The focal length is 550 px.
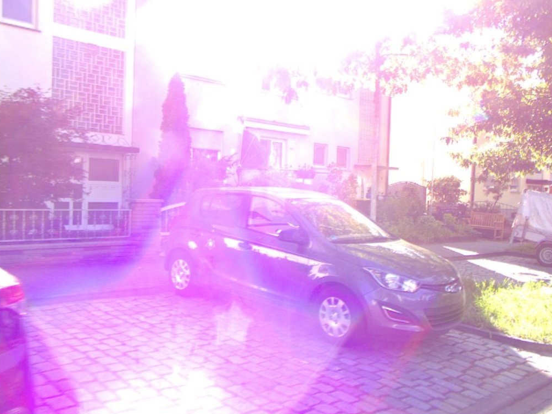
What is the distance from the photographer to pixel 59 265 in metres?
8.14

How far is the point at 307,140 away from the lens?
20239 mm

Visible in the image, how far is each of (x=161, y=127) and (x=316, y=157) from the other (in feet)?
27.9

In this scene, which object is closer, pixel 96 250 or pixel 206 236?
pixel 206 236

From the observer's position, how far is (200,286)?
719 centimetres

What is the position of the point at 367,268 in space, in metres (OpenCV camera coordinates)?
(0.87, 0.58, 5.45)

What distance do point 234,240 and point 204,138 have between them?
1062 cm

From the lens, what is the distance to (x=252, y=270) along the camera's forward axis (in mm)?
6357

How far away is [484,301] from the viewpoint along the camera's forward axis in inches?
289

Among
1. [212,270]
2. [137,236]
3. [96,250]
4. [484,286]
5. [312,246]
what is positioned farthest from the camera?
[137,236]

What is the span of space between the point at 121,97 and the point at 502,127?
10.8 m

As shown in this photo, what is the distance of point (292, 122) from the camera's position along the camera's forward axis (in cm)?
1937

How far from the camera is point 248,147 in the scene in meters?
17.6

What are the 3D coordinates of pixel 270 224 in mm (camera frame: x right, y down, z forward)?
(-87, 219, 7080)

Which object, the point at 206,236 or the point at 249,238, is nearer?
the point at 249,238

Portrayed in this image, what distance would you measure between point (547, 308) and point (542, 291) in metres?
1.71

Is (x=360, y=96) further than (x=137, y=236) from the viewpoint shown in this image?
Yes

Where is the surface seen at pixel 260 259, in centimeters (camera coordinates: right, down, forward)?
(-20, 59, 632)

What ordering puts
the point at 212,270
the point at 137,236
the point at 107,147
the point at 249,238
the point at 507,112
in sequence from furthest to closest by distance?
1. the point at 507,112
2. the point at 107,147
3. the point at 137,236
4. the point at 212,270
5. the point at 249,238

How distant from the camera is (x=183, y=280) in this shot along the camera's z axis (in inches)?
285

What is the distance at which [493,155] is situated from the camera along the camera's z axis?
1645cm

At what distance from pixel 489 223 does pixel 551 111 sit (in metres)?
5.65

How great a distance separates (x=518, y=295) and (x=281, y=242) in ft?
11.8
